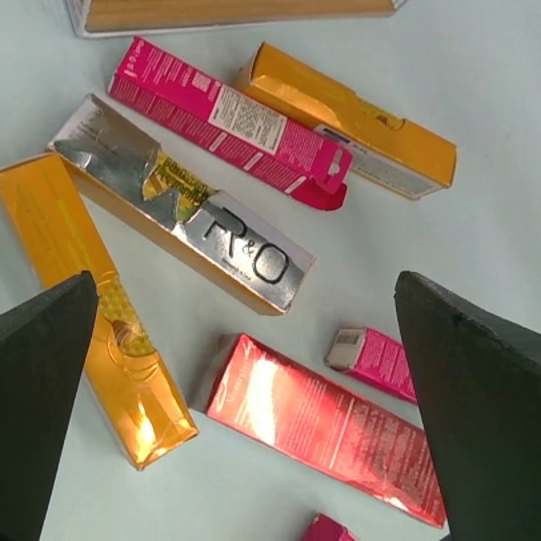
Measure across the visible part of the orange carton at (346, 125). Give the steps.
Real size ≈ 19.0 cm
Edges: (243, 70), (450, 182)
Size in pixels = √((450 - 243)² + (182 - 70)²) = 235 px
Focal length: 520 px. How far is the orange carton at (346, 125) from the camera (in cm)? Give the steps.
Depth = focal length · real size / size in pixels = 520 · 19.0 / 235 = 42.0 cm
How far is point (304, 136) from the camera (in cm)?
39.0
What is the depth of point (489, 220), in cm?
49.8
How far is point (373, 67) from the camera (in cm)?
48.0
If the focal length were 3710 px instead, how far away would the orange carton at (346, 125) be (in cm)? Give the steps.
Depth = focal length · real size / size in pixels = 3710 · 19.0 / 235 = 300.0 cm
